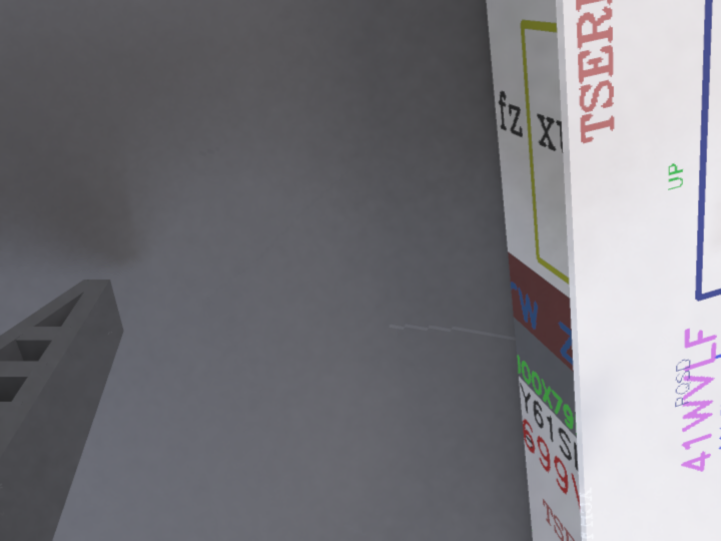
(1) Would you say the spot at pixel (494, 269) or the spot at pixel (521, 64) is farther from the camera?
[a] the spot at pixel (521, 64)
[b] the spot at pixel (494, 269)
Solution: [b] the spot at pixel (494, 269)
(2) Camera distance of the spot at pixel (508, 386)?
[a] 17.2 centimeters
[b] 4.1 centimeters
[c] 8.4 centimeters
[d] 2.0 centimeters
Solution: [a] 17.2 centimeters
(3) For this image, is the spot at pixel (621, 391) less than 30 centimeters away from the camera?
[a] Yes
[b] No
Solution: [a] Yes
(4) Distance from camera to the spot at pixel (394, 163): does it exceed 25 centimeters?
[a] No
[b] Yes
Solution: [a] No
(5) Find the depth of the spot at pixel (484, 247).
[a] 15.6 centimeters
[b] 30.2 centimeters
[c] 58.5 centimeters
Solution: [a] 15.6 centimeters
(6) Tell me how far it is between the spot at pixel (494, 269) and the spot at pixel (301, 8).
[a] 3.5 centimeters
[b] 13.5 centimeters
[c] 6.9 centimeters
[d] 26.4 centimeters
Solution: [c] 6.9 centimeters
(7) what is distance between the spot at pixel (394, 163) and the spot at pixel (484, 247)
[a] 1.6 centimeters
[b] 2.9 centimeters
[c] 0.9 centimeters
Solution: [b] 2.9 centimeters
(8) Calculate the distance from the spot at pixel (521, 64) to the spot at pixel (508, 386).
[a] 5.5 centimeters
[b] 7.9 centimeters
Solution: [b] 7.9 centimeters
